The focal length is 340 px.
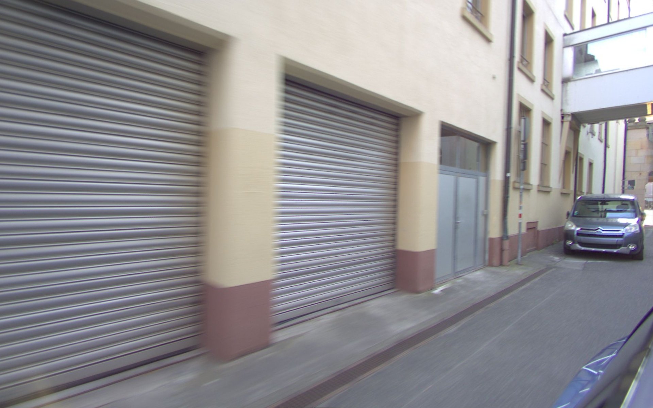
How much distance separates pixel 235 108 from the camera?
3107mm

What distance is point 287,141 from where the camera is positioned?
4.03 metres

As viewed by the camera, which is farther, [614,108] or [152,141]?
[614,108]

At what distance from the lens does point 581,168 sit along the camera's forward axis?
14.8 meters

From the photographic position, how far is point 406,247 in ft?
18.5

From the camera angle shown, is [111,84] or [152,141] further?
[152,141]

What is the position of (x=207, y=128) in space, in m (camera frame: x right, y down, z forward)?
(-1.12, -0.67, 3.30)

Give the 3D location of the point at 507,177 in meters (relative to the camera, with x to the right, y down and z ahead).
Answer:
(4.40, -0.52, 7.99)

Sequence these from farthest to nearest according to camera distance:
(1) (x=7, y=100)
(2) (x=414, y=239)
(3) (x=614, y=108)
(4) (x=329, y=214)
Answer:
(3) (x=614, y=108) > (2) (x=414, y=239) > (4) (x=329, y=214) > (1) (x=7, y=100)

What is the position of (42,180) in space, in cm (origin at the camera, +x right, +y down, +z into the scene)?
(-204, -14, 247)

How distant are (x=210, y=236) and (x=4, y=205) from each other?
1489mm

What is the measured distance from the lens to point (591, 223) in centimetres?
921

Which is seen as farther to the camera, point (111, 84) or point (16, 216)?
point (111, 84)

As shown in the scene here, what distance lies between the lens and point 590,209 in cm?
1107

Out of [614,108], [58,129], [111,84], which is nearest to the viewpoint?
[58,129]

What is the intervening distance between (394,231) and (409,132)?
160 cm

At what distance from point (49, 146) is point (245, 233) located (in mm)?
1614

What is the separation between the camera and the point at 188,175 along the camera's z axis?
3.22 meters

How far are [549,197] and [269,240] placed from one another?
10.8 metres

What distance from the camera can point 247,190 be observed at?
321 cm

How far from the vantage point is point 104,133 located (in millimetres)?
2731

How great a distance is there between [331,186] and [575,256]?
841 centimetres

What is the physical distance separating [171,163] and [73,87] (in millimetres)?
895
